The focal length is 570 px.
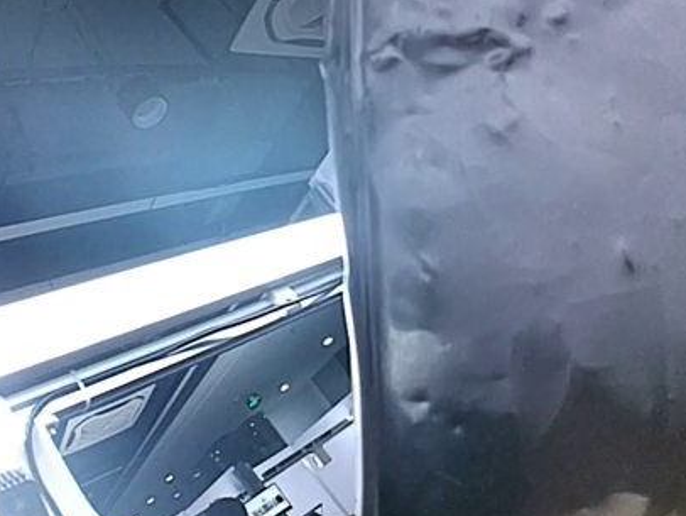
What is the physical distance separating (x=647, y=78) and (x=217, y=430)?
4016 mm

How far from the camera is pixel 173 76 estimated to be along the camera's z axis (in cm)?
243.6

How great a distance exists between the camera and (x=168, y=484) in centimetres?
342.5

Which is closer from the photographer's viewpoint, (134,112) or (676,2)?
(676,2)

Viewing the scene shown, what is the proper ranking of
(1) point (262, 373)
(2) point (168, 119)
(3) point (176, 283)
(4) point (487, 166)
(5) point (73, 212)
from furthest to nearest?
(1) point (262, 373)
(2) point (168, 119)
(5) point (73, 212)
(3) point (176, 283)
(4) point (487, 166)

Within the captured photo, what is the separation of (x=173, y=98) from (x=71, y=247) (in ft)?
2.752

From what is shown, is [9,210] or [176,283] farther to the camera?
[9,210]

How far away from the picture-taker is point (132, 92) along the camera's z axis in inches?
88.85

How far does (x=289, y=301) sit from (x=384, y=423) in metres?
0.541

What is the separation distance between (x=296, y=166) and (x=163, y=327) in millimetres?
2827

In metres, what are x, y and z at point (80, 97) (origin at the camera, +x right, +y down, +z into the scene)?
(-1.128, -0.676, 2.213)

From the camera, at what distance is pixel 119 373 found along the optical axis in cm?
47.3

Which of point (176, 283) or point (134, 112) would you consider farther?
point (134, 112)

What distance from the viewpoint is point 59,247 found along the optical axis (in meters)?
2.425

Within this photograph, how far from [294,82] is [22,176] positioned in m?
1.475

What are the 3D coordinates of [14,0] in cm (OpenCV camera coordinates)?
(-131.3, -100.2, 186.0)

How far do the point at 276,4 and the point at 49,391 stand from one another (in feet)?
6.570

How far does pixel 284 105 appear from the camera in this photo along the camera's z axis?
2.980 m

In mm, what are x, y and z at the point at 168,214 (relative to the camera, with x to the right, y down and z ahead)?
(-889, -219, 2823)

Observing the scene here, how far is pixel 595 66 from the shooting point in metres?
0.091

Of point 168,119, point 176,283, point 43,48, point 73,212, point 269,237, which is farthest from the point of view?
point 168,119

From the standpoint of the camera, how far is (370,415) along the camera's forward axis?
87mm

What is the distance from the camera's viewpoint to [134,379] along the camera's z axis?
19.00 inches
